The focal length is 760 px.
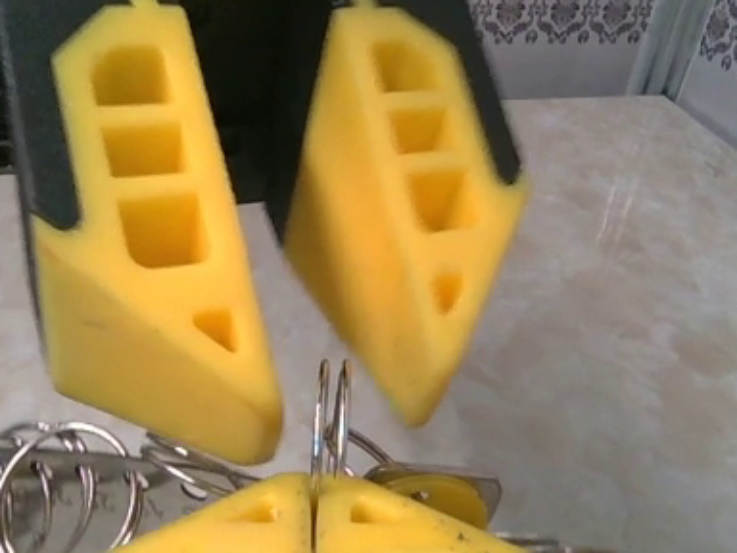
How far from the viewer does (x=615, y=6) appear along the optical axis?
0.777m

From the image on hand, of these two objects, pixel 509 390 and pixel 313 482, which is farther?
pixel 509 390

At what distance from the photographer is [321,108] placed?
128mm

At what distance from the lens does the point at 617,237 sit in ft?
1.846

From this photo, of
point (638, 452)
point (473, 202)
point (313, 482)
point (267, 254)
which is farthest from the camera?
point (267, 254)

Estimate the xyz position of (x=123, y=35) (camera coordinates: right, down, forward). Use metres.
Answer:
(-0.035, -0.034, 0.103)

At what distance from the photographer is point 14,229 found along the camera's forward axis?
1.602 feet

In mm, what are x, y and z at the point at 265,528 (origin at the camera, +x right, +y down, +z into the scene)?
(-10, 25, 77)

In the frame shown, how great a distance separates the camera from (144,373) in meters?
0.096

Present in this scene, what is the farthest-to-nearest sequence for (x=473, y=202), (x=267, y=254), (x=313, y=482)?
(x=267, y=254), (x=473, y=202), (x=313, y=482)

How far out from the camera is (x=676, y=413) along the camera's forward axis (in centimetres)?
42.6

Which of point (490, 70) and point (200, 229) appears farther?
point (490, 70)

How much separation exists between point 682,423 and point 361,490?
0.379 metres

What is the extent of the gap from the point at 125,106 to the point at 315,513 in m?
0.064

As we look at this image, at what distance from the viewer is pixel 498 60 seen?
2.561 ft

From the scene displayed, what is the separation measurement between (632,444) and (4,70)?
1.240 feet

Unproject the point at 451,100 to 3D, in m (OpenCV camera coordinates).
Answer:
(0.013, -0.028, 0.120)

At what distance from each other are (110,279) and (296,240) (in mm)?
62

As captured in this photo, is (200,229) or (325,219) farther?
(325,219)

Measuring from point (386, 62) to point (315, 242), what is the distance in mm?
35

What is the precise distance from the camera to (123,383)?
0.324ft

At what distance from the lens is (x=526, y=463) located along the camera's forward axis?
387 mm

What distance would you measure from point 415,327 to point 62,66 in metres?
0.060
